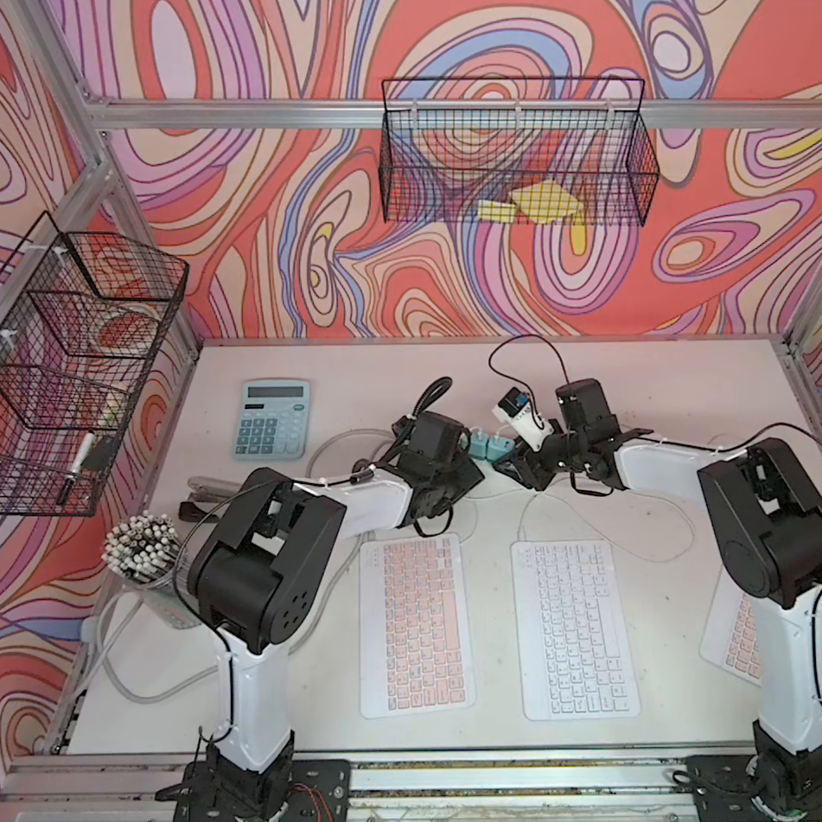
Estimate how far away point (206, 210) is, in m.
1.05
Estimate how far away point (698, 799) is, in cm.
74.0
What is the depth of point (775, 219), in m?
1.07
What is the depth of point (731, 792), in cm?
74.4
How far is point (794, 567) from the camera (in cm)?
56.4
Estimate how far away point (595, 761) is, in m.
0.78
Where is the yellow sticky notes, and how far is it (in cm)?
(547, 200), 92.6 cm
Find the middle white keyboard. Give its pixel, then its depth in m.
(575, 644), 0.864 m
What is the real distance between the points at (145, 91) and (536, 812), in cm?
107.8
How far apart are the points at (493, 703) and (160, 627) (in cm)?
46.7
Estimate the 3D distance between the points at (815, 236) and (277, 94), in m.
0.91
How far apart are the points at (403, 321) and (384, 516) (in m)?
0.62
